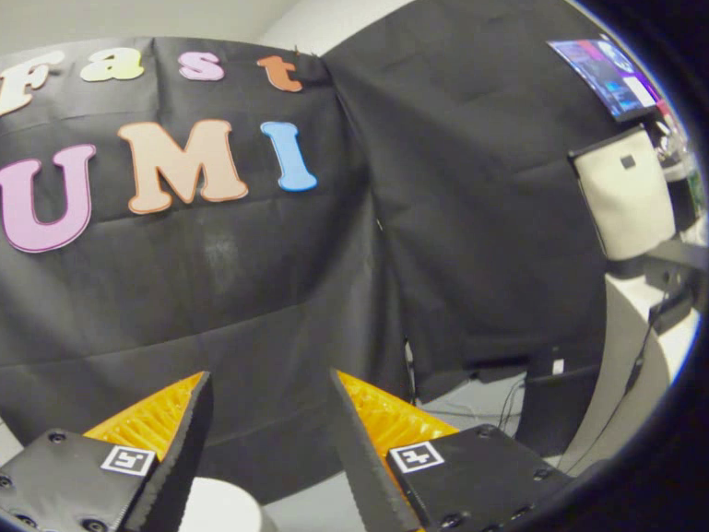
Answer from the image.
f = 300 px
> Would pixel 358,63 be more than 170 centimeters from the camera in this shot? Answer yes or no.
No
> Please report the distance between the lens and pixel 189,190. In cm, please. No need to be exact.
66
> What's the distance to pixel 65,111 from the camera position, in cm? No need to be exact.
42
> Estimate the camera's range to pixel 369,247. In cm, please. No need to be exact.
104
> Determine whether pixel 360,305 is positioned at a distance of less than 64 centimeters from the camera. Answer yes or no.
No
